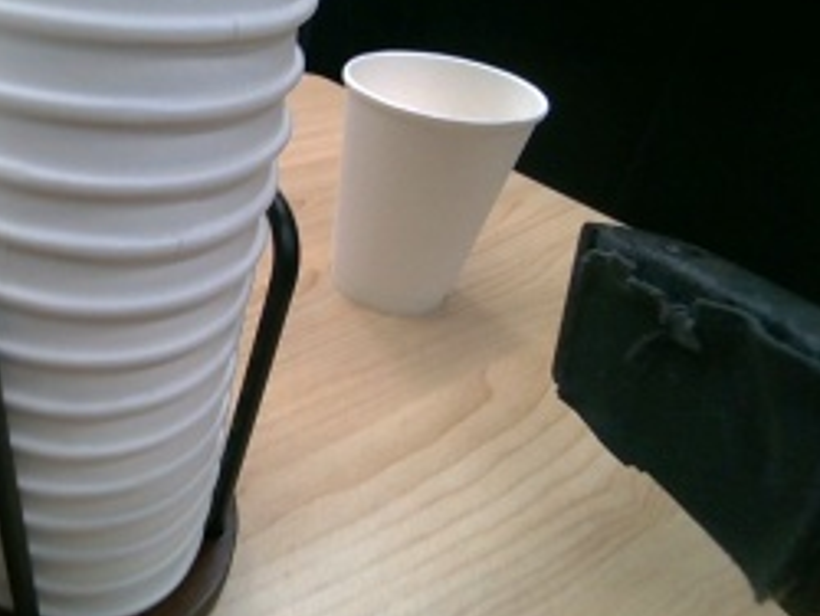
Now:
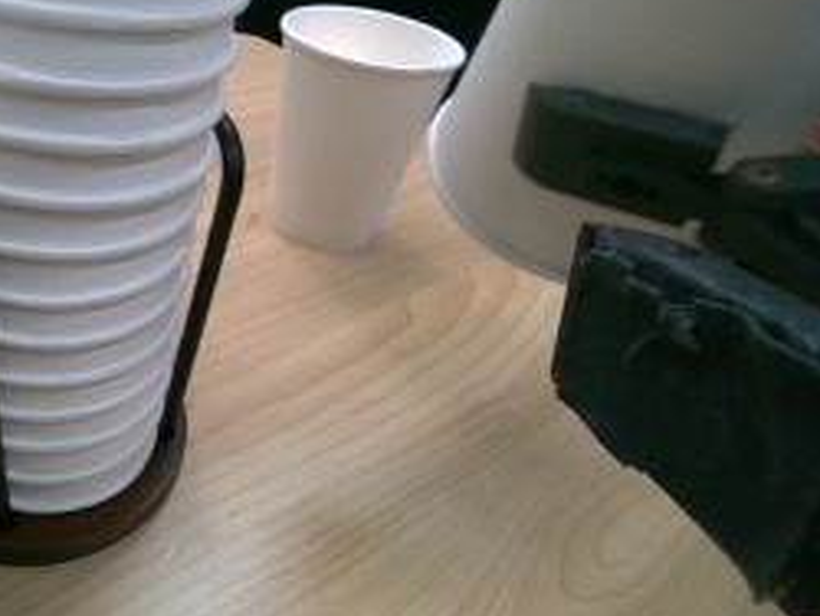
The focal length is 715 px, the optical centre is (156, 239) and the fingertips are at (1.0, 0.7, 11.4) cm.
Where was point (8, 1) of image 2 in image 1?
[22, 93]
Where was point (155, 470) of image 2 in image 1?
[201, 573]
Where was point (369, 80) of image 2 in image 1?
[441, 135]
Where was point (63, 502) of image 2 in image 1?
[98, 612]
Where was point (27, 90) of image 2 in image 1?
[46, 189]
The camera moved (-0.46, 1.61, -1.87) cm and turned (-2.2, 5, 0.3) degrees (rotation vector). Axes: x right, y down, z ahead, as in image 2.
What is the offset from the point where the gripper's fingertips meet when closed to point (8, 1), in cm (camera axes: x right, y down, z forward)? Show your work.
Match in image 1: (22, 93)
Lens distortion: small
Corrected for the turn = (22, 93) rotated by (2.2, -5, -0.3) degrees = (-46, 62)
Disparity in y = 62 - 1 = 61 px
Pixels from centre = 62 - 239 = -177 px
Depth = (focal length × move down - pixels from centre × move ahead) / disparity = (715 × 1.61 - (-177) × (-1.87)) / 61 = (1151.15 - 330.99) / 61 = 820.16 / 61 = 13.4 cm
Right of the camera = (x - centre x) × depth / focal length = (8 - 156) × 13.4 / 715 = -2.8 cm
Down from the camera = (y - centre y) × depth / focal length = (1 - 239) × 13.4 / 715 = -4.5 cm
Offset = (right, down, depth) - fingertips = (-2.8, -4.5, 13.4) - (1.0, 0.7, 11.4) = (-3.8, -5.2, 2.0) cm
Between the fingers? no
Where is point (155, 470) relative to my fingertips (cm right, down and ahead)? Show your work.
Match in image 1: (201, 573)
Lens distortion: small
Corrected for the turn = (201, 573) rotated by (2.2, -5, -0.3) degrees = (140, 539)
Disparity in y = 539 - 470 = 69 px
Pixels from centre = 539 - 239 = 300 px
Depth = (focal length × move down - pixels from centre × move ahead) / disparity = (715 × 1.61 - 300 × (-1.87)) / 69 = (1151.15 - (-561)) / 69 = 1712.15 / 69 = 24.8 cm
Right of the camera = (x - centre x) × depth / focal length = (155 - 156) × 24.8 / 715 = 0.0 cm
Down from the camera = (y - centre y) × depth / focal length = (470 - 239) × 24.8 / 715 = 8.0 cm
Offset = (right, down, depth) - fingertips = (0.0, 8.0, 24.8) - (1.0, 0.7, 11.4) = (-1.0, 7.3, 13.4) cm
Between the fingers? no
